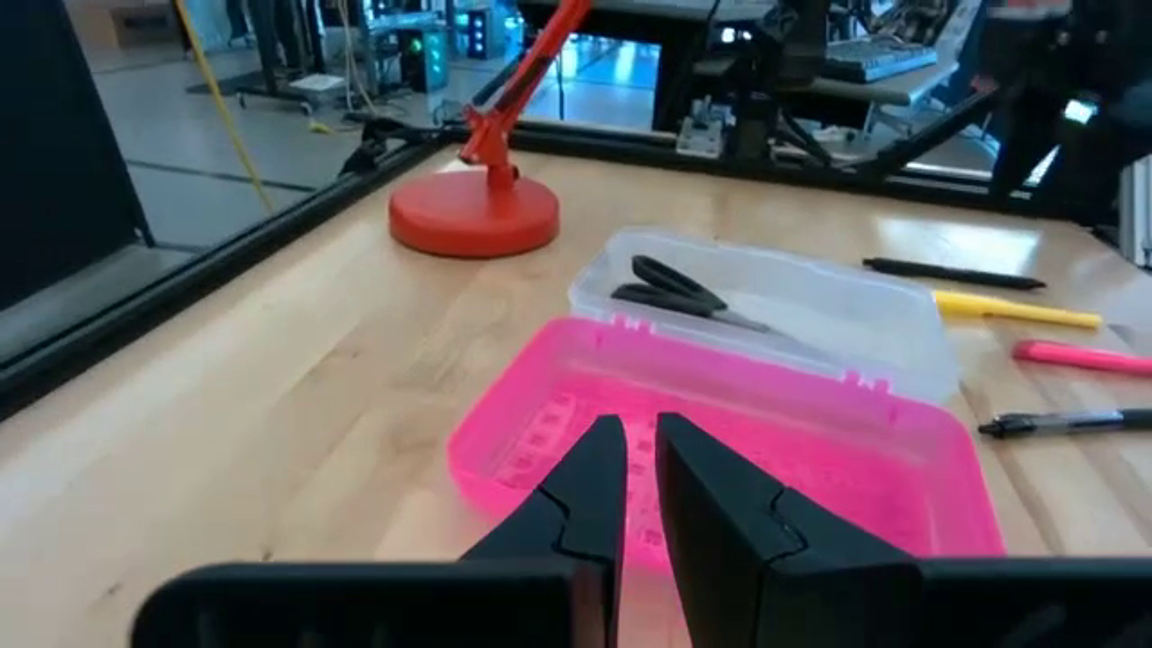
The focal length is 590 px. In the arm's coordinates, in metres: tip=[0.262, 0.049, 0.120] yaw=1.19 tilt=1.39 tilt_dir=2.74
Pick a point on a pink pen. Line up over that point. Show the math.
Pink pen: pixel (1034, 350)
Going straight down, the gripper lands: below the picture
Gap right in the picture ≈ 0.303 m
Gap up in the picture ≈ 0.242 m
Picture right, in the arm's axes = (cos(yaw), sin(yaw)) = (cos(1.19), sin(1.19)) = (0.372, 0.928)
Picture up, in the arm's axes = (-sin(yaw), cos(yaw)) = (-0.928, 0.372)
Move = gap right × picture right + gap up × picture up = 0.303 × (0.372, 0.928) + 0.242 × (-0.928, 0.372) = (-0.112, 0.371) m
Goal = tip + move = (0.262, 0.049) + (-0.112, 0.371) = (0.150, 0.420) m
Length of the move = √((-0.112)² + 0.371²) = 0.388 m
Lined up to begin with (within 0.02 m)? 0.388 ≥ 0.02, so no
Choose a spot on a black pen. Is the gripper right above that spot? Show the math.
Black pen: pixel (1010, 425)
Going straight down, the gripper lands: below the picture
Gap right in the picture ≈ 0.239 m
Gap up in the picture ≈ 0.166 m
Picture right, in the arm's axes = (cos(yaw), sin(yaw)) = (cos(1.19), sin(1.19)) = (0.372, 0.928)
Picture up, in the arm's axes = (-sin(yaw), cos(yaw)) = (-0.928, 0.372)
Move = gap right × picture right + gap up × picture up = 0.239 × (0.372, 0.928) + 0.166 × (-0.928, 0.372) = (-0.065, 0.284) m
Goal = tip + move = (0.262, 0.049) + (-0.065, 0.284) = (0.197, 0.333) m
Length of the move = √((-0.065)² + 0.284²) = 0.291 m
Lined up (within 0.02 m)? 0.291 ≥ 0.02, so no
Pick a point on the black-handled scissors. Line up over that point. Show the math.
Black-handled scissors: pixel (670, 290)
Going straight down, the gripper lands: below the picture
Gap right in the picture ≈ 0.059 m
Gap up in the picture ≈ 0.278 m
Picture right, in the arm's axes = (cos(yaw), sin(yaw)) = (cos(1.19), sin(1.19)) = (0.372, 0.928)
Picture up, in the arm's axes = (-sin(yaw), cos(yaw)) = (-0.928, 0.372)
Move = gap right × picture right + gap up × picture up = 0.059 × (0.372, 0.928) + 0.278 × (-0.928, 0.372) = (-0.236, 0.158) m
Goal = tip + move = (0.262, 0.049) + (-0.236, 0.158) = (0.026, 0.207) m
Length of the move = √((-0.236)² + 0.158²) = 0.284 m
Lined up to begin with (within 0.02 m)? 0.284 ≥ 0.02, so no
